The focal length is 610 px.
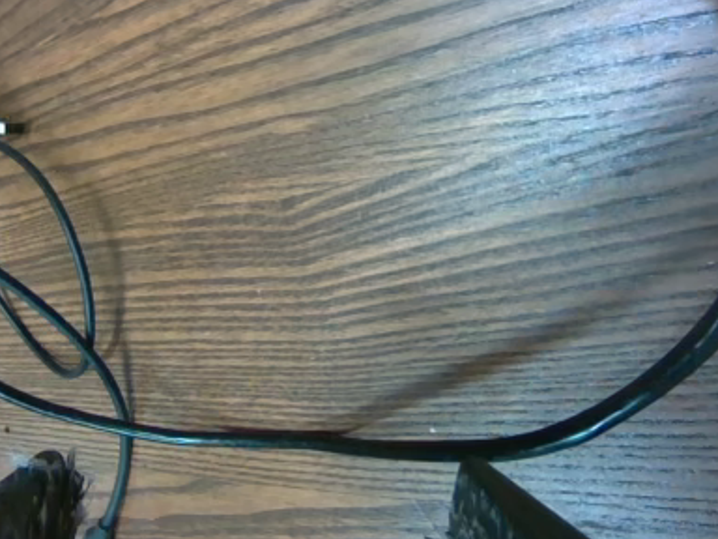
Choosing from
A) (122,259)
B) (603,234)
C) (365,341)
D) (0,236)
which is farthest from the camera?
(0,236)

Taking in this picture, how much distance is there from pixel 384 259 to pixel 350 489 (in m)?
0.073

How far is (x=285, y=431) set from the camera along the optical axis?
191 millimetres

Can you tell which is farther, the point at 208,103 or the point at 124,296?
the point at 124,296

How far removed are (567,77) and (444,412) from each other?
8.8 cm

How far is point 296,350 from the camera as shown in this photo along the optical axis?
18.3 cm

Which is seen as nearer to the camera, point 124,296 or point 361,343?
point 361,343

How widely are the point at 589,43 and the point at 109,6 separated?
14.3 centimetres

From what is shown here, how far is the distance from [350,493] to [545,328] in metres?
0.079

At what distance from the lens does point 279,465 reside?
19.5cm

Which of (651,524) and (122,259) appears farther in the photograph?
(122,259)

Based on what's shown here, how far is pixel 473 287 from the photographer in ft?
0.511

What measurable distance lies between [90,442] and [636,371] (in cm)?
20.1

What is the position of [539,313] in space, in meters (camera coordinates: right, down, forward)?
(0.042, 0.010, 0.150)

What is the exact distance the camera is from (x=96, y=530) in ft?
0.797

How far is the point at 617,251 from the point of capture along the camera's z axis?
14.1cm

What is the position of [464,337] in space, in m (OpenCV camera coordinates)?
(0.026, 0.017, 0.160)

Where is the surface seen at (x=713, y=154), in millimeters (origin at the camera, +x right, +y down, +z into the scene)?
(69, -23, 130)

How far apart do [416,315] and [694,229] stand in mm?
65

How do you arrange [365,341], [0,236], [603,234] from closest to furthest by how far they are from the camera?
[603,234]
[365,341]
[0,236]

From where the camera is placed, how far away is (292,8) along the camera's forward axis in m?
0.159

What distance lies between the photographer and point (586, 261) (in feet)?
0.471

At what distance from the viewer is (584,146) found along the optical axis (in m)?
0.139
